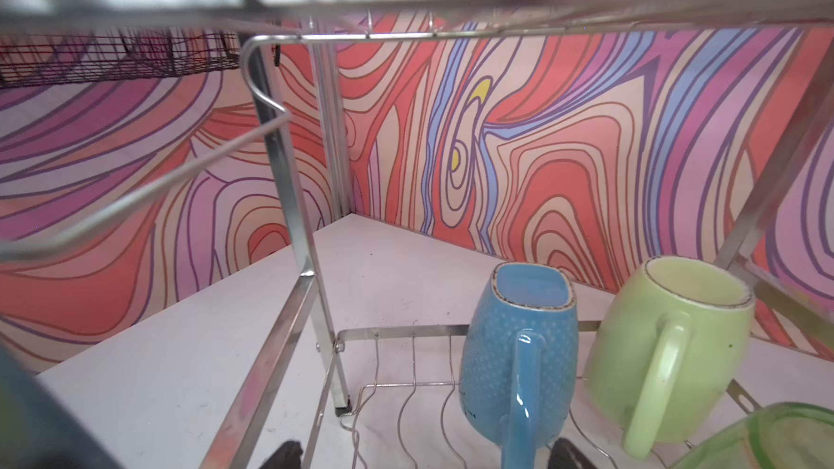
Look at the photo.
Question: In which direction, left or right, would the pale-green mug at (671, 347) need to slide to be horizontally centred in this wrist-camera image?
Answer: left

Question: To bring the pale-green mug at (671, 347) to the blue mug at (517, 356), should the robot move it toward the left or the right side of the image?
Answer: left

